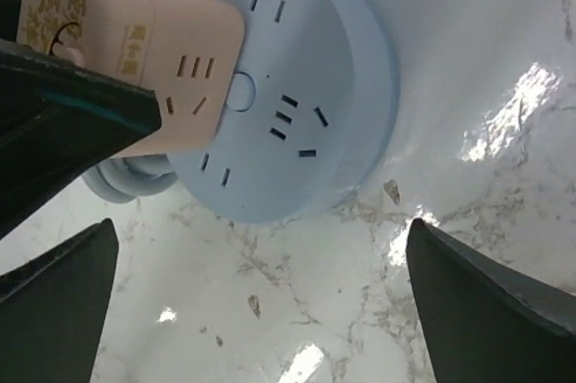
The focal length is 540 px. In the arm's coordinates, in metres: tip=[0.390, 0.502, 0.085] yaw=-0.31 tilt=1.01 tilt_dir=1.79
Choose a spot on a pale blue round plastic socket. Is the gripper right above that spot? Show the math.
Pale blue round plastic socket: pixel (311, 112)
Going straight down, the gripper lands at: (374, 211)
Offset right in the image ≈ -0.008 m
Offset up in the image ≈ 0.036 m
Image right, in the arm's axes = (cos(yaw), sin(yaw)) = (cos(-0.31), sin(-0.31)) = (0.952, -0.305)
Image up, in the arm's axes = (-sin(yaw), cos(yaw)) = (0.305, 0.952)
Move = offset right · image right + offset up · image up = -0.008 · (0.952, -0.305) + 0.036 · (0.305, 0.952) = (0.003, 0.037) m
Target = tip + move = (0.390, 0.502) + (0.003, 0.037) = (0.393, 0.539) m
Length of the move = √(0.003² + 0.037²) = 0.037 m
Lined up (within 0.02 m)? 0.037 ≥ 0.02, so no
